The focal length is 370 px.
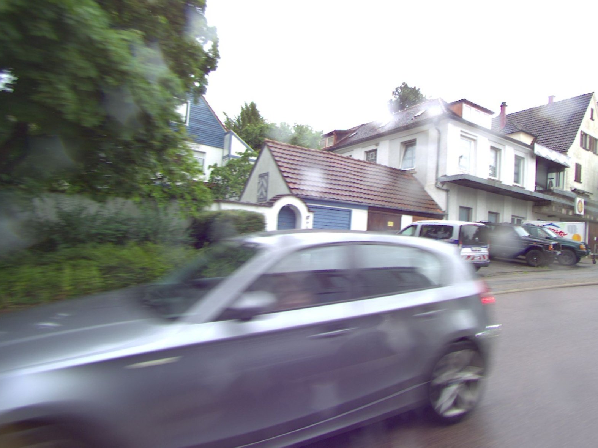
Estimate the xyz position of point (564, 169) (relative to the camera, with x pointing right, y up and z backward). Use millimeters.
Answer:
(21595, 4244, -28968)

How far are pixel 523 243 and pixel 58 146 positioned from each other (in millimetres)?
16687

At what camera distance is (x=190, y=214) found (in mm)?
8004

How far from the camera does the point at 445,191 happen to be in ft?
61.8

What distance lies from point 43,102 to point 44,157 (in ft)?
6.59

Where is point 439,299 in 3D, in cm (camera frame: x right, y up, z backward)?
(107, -55, -276)

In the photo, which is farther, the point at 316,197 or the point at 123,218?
the point at 316,197

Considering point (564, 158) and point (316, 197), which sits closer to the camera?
point (316, 197)

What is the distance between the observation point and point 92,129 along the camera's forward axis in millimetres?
5749

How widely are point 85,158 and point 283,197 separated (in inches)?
304

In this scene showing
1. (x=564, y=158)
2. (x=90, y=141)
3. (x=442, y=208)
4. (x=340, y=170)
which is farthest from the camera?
(x=564, y=158)

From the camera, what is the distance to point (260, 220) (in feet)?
41.2

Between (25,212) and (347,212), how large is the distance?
10.5m

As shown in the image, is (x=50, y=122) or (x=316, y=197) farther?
(x=316, y=197)

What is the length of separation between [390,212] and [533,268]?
6.07 meters

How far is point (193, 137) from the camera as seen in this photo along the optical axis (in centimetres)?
2440

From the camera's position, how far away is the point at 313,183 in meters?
15.0

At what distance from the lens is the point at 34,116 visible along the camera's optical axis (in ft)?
16.3

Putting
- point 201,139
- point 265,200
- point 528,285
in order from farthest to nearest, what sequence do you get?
1. point 201,139
2. point 265,200
3. point 528,285

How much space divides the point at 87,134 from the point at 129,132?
66 centimetres

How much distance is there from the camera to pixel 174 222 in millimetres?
8635

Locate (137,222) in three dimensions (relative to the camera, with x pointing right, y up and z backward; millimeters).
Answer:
(-4347, 32, -10456)

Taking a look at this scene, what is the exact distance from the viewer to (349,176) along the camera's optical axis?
55.9ft
